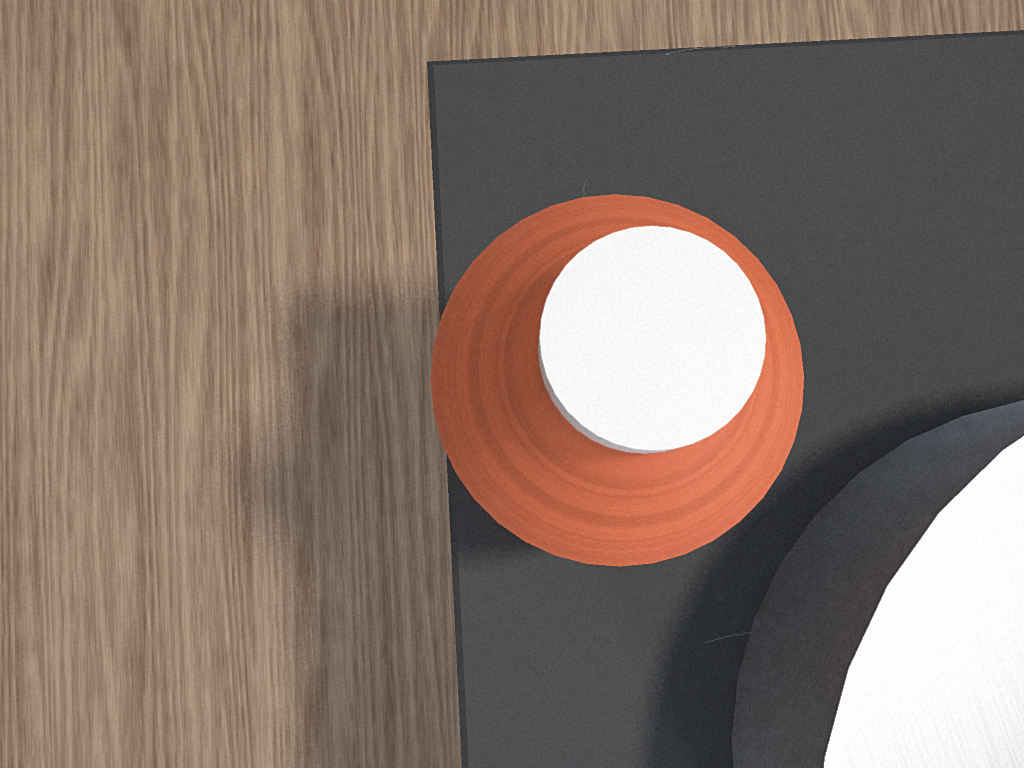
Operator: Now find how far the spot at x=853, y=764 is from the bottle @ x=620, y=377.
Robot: About 22.6 centimetres
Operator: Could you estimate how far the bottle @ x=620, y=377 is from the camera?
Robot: About 17.5 centimetres
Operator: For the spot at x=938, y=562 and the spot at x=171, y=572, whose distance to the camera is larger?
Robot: The spot at x=171, y=572
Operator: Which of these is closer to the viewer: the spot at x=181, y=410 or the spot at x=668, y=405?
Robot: The spot at x=668, y=405
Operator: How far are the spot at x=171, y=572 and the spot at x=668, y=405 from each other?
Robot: About 101.2 centimetres
